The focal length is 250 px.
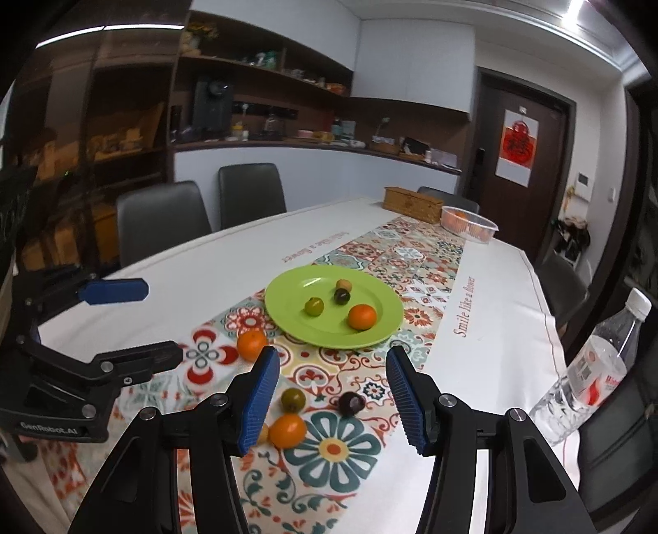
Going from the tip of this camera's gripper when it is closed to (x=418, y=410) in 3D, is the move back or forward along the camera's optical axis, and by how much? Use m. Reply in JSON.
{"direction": "back", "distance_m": 0.053}

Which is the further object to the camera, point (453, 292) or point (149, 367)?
point (453, 292)

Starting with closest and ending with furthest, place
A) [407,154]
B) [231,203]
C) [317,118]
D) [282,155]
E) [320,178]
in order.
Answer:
[231,203] < [282,155] < [320,178] < [407,154] < [317,118]

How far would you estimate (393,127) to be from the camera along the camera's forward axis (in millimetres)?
1953

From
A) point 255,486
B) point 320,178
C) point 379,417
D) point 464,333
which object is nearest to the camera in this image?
point 255,486

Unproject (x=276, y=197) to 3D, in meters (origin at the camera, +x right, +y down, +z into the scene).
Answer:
(-0.297, -0.450, 1.266)

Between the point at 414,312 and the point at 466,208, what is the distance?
1016 millimetres

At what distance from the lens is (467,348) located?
358 mm

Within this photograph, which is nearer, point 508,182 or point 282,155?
point 282,155

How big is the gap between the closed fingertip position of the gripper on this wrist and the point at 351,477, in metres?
0.155

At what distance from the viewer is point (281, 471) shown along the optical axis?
18.1cm

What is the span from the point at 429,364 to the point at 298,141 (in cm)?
160.2

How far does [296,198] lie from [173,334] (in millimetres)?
1417

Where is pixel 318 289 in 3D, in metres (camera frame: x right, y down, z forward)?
(-0.024, 0.012, 0.444)

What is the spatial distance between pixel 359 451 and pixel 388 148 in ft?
7.266

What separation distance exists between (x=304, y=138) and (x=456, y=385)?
1914mm

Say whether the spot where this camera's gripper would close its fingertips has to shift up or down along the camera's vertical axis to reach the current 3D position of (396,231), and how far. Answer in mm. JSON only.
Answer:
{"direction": "up", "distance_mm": 209}

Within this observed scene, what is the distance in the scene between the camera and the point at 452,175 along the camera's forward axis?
1669mm

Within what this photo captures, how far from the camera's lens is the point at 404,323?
1.301 feet

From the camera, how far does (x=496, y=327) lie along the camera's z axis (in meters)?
0.411

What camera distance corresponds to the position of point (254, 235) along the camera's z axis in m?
0.645

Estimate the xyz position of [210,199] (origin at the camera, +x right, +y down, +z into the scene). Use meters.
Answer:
(-0.578, -0.392, 1.052)

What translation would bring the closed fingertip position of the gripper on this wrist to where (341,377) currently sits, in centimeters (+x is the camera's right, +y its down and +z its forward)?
(0.9, 7.8, 16.3)

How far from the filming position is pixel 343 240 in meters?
0.681

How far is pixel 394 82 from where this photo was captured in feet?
5.023

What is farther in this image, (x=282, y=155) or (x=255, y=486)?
(x=282, y=155)

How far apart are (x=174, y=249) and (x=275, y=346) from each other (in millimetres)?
398
